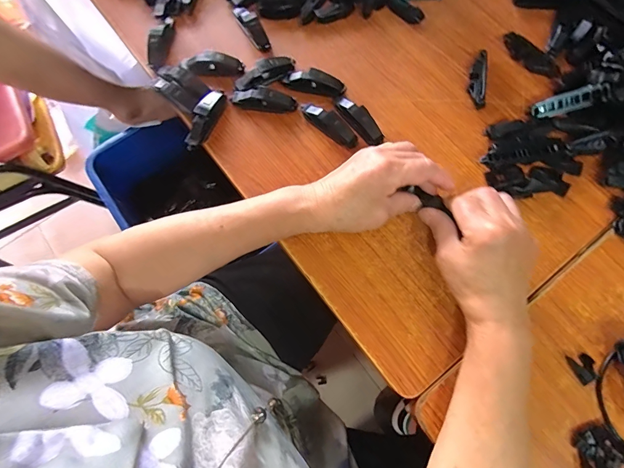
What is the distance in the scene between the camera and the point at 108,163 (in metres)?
0.787

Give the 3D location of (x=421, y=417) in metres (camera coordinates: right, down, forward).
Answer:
(0.101, 0.169, 0.327)

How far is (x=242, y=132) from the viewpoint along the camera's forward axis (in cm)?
42.8

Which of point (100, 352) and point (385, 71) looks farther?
point (385, 71)

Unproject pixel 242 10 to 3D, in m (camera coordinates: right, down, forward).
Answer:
(-0.090, -0.292, 0.469)

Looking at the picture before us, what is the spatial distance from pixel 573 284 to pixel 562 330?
0.049 meters

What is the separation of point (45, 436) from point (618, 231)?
1.624 ft

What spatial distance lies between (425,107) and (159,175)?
0.636 m

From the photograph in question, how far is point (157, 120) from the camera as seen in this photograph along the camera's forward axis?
78.6 centimetres

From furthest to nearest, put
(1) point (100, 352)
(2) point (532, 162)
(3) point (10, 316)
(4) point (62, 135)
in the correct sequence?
(4) point (62, 135) → (2) point (532, 162) → (1) point (100, 352) → (3) point (10, 316)

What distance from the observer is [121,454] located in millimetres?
182

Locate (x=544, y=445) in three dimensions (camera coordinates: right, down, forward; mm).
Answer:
(207, 188, 311)

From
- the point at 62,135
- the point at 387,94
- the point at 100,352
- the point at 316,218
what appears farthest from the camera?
the point at 62,135

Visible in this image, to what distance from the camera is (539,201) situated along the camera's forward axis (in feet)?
1.255

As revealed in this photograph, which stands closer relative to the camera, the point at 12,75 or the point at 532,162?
the point at 532,162

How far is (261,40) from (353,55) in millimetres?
118

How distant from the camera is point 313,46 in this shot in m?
0.467

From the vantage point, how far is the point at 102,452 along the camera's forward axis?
0.596ft

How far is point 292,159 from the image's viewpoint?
0.417 metres

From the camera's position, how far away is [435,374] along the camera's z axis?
33.5 centimetres

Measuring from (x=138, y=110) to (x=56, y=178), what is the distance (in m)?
0.238

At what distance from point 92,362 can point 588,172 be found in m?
0.502

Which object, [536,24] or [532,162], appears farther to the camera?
[536,24]
